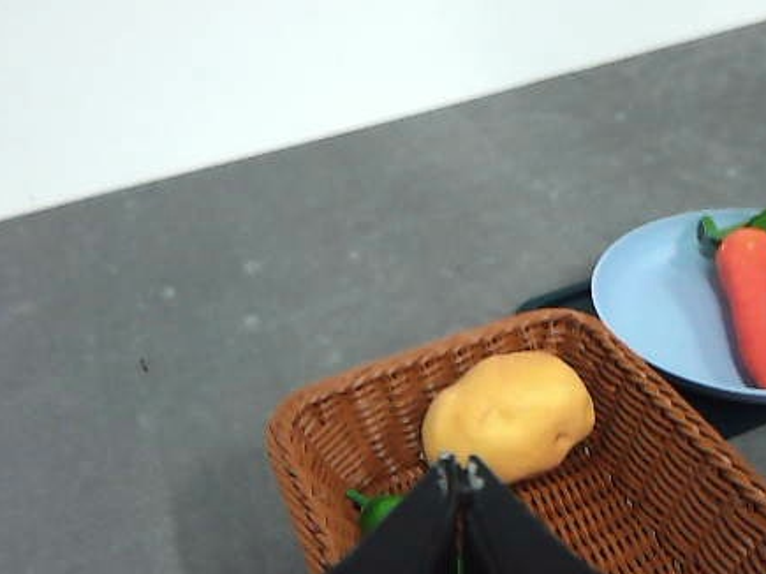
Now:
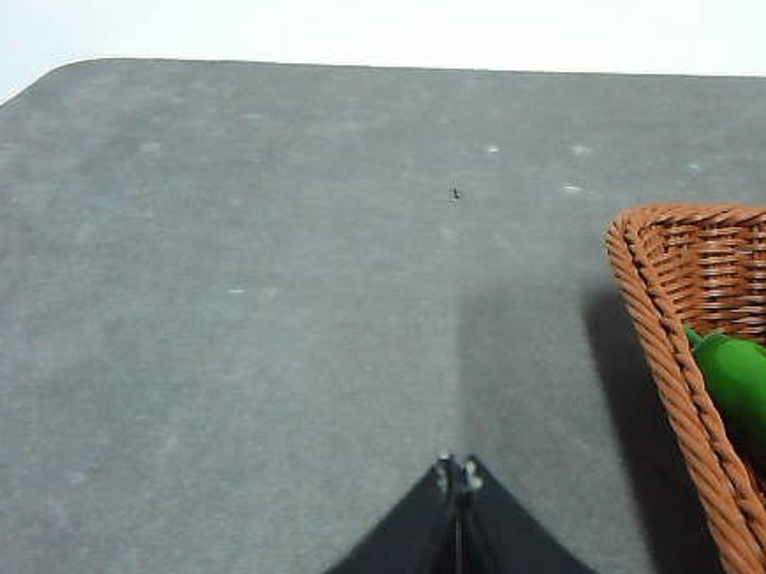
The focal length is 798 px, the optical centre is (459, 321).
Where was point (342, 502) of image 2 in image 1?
out of view
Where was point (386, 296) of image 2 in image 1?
[102, 522]
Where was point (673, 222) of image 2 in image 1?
[321, 401]
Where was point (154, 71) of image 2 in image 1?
out of view
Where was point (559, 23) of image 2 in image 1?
[198, 125]
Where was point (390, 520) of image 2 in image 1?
on the gripper
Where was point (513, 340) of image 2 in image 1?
[226, 529]
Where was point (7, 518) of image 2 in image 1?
out of view
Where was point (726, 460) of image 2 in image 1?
out of view
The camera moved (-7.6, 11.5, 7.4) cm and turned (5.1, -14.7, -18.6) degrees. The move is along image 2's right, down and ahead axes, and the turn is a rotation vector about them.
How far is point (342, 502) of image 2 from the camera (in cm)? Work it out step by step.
In image 1: out of view, so can't triangulate
Estimated depth ≈ 28.6 cm
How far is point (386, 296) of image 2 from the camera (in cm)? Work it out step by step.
In image 1: (102, 522)
Lens distortion: small
Corrected for the turn = (102, 522) rotated by (-5.1, 14.7, 18.6) degrees = (267, 492)
Parallax in y = 492 − 296 = 196 px
Pixels from centre = 492 − 321 = 171 px
Depth = (focal length × move down − pixels from centre × move ahead) / parallax = (798 × 11.5 − 171 × 7.4) / 196 = (9177 − 1265.4) / 196 = 7911.6 / 196 = 40.4 cm
